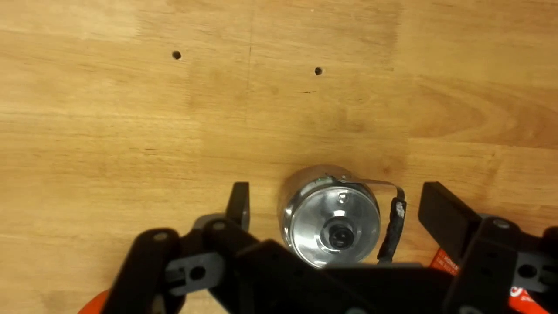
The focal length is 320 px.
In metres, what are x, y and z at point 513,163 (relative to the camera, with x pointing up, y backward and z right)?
(-0.007, -0.408, 0.297)

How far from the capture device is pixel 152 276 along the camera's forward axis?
0.09 m

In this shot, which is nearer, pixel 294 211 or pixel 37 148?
pixel 294 211

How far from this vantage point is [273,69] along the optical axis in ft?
1.18

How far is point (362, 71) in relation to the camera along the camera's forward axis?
367 mm

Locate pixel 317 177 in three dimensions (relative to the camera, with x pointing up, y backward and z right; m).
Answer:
(-0.020, -0.345, 0.040)

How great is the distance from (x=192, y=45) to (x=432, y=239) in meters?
0.38

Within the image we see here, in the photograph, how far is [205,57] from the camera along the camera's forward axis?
35.2 cm

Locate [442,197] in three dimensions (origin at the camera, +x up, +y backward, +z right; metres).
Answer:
(-0.017, -0.142, 0.072)

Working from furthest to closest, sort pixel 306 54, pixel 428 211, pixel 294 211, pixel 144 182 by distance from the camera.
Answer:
pixel 144 182 > pixel 306 54 > pixel 294 211 > pixel 428 211

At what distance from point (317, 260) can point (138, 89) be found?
0.893 feet

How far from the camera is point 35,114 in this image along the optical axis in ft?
1.17

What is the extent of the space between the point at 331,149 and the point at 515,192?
25.2cm

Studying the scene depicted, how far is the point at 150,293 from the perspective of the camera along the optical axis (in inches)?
3.21

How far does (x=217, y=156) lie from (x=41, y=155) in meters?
0.20

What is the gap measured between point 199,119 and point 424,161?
11.04 inches

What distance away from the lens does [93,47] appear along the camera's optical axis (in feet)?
1.12

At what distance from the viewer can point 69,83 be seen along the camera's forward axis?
351 mm

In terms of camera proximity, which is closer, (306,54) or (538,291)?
(538,291)

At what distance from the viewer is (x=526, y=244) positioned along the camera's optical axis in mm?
112

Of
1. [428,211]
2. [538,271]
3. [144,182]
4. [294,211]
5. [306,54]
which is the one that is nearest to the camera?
[538,271]

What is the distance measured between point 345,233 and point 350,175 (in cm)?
6.2

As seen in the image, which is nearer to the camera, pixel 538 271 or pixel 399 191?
pixel 538 271
